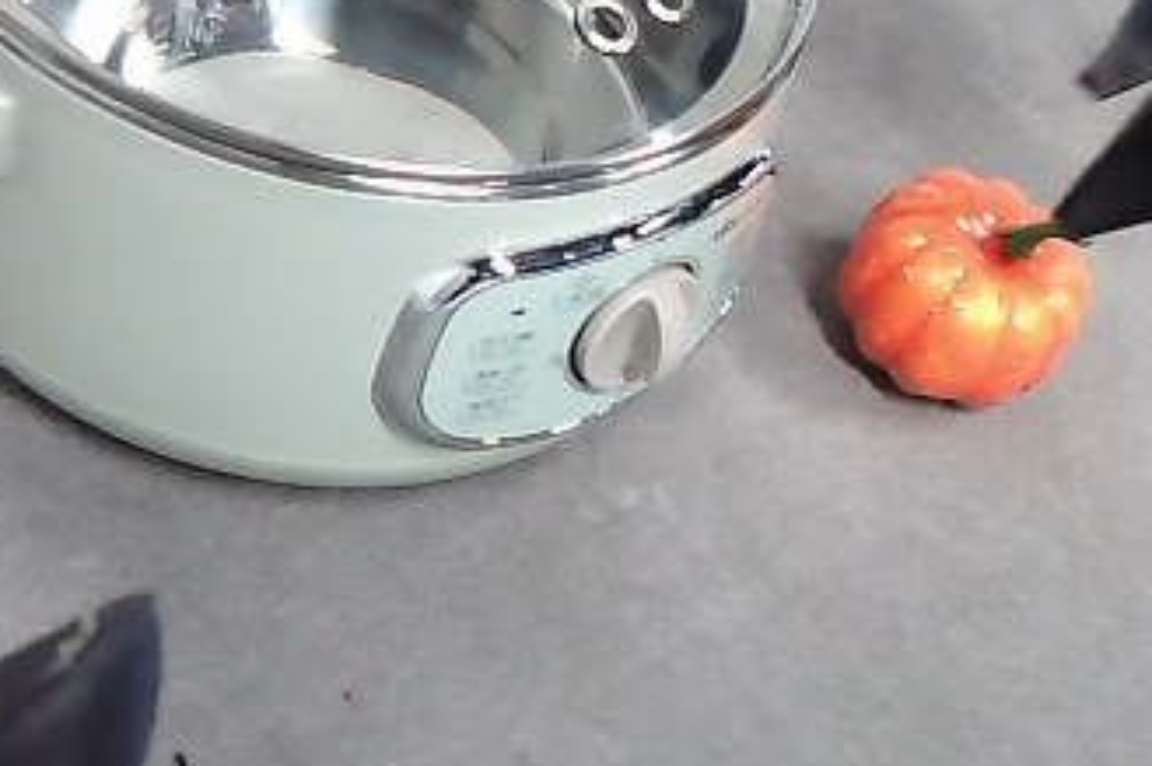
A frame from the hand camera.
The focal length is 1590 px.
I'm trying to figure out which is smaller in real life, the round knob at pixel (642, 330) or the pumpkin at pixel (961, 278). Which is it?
the round knob
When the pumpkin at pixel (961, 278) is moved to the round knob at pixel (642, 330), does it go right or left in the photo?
left
